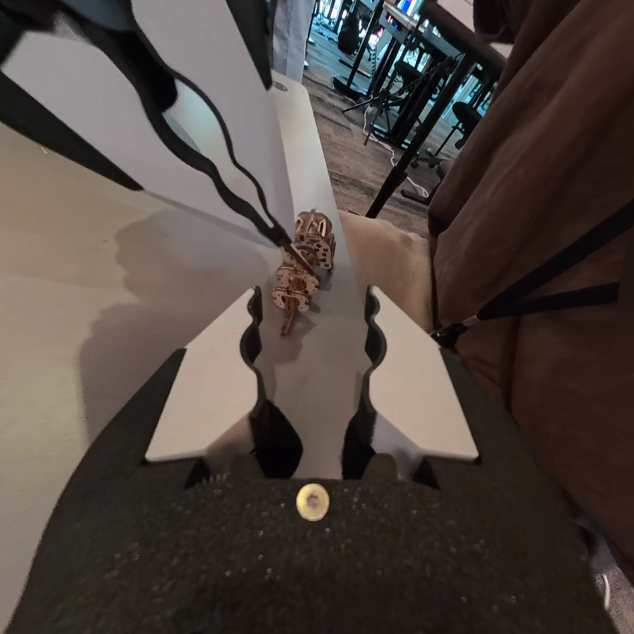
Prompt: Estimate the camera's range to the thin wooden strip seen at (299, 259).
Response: 16.3 centimetres.

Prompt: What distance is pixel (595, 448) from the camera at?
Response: 20.6 centimetres.

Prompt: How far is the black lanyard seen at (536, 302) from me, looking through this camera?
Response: 23.3 centimetres.

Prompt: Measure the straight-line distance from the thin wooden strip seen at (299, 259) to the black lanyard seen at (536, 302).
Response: 21.6 centimetres.

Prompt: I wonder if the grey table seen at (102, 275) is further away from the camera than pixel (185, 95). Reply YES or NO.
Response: NO.

